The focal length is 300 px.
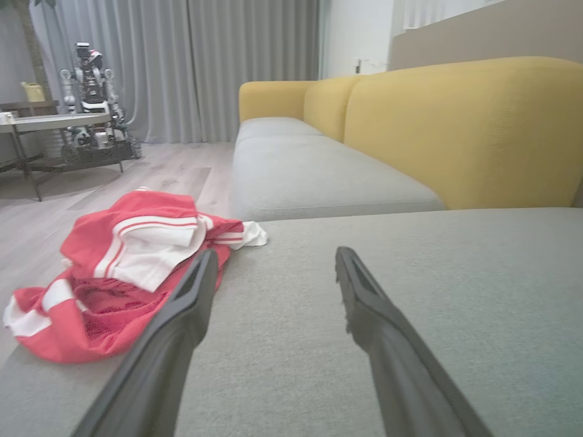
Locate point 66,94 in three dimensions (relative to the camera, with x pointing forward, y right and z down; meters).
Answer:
(2.236, -1.828, -1.005)

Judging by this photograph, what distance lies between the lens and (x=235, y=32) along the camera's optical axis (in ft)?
10.218

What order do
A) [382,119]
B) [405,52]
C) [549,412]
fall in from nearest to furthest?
1. [549,412]
2. [382,119]
3. [405,52]

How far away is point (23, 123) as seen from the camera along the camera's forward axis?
5.001 ft

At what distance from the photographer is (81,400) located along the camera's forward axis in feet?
0.786

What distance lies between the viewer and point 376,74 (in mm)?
1408

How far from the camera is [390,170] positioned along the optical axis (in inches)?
37.13

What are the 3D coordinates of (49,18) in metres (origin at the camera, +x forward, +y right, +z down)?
(2.673, -2.429, -2.015)

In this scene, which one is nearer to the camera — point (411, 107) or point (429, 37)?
point (411, 107)

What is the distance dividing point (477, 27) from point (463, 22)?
8.6 cm

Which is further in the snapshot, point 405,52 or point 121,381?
point 405,52

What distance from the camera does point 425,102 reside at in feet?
3.010

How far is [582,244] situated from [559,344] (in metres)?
0.270

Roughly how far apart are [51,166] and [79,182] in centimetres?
37.4

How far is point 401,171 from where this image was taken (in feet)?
3.430

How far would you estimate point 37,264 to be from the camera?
1079 millimetres

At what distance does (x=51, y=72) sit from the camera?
257.3 cm

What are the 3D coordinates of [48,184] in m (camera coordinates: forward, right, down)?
(1.976, -1.727, -0.239)

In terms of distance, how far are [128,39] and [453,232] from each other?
374.3 centimetres

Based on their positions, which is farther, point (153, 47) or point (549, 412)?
point (153, 47)

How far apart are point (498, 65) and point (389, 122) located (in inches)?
17.49

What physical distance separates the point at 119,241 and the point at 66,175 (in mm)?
2445

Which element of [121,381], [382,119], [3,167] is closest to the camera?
[121,381]
